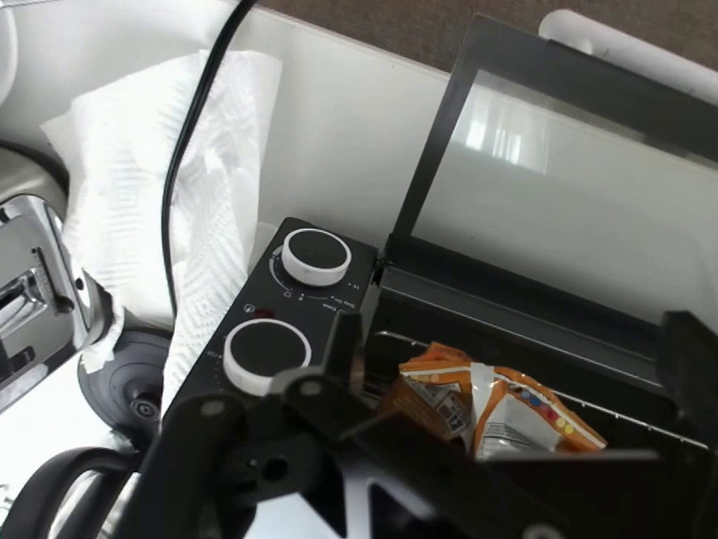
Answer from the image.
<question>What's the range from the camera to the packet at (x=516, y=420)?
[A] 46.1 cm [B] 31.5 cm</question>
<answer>B</answer>
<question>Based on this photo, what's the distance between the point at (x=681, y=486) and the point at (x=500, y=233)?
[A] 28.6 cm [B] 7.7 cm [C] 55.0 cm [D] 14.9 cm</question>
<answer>A</answer>
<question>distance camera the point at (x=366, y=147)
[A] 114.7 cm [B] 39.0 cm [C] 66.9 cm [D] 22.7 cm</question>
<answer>B</answer>
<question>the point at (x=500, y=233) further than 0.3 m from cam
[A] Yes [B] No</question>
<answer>A</answer>
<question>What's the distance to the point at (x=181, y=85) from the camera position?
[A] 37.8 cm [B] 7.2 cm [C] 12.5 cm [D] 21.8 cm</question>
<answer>A</answer>
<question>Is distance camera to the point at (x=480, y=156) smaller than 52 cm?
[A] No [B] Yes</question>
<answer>B</answer>
